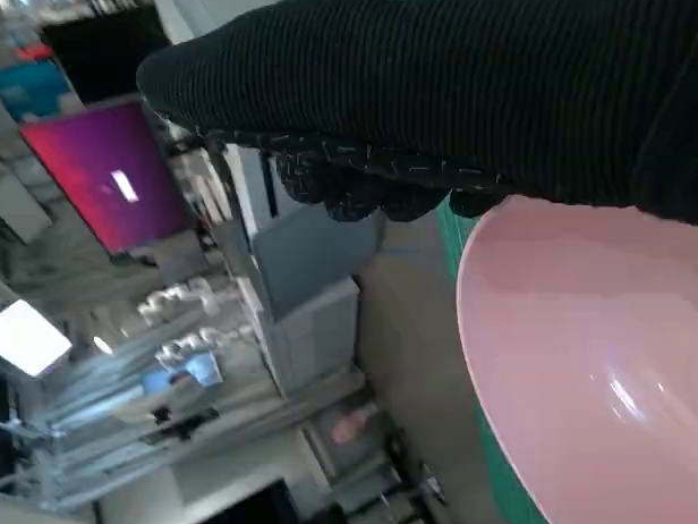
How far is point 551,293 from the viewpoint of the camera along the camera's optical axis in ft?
0.621

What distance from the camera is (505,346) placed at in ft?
0.699

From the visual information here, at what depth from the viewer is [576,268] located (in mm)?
175

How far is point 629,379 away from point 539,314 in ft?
0.155

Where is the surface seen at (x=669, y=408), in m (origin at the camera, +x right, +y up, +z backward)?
(0.132, -0.061, -0.187)

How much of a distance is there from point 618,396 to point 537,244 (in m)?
0.088

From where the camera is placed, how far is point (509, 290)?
19.5 centimetres

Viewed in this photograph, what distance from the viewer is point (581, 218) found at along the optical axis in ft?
0.500

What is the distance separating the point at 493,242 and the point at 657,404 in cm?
10.2

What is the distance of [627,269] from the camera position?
16.6cm

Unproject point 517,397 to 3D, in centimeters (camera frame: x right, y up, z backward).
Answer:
(8.1, -6.5, -21.8)

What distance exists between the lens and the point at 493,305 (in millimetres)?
204

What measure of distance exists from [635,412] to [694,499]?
36 mm

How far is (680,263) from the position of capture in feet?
0.499
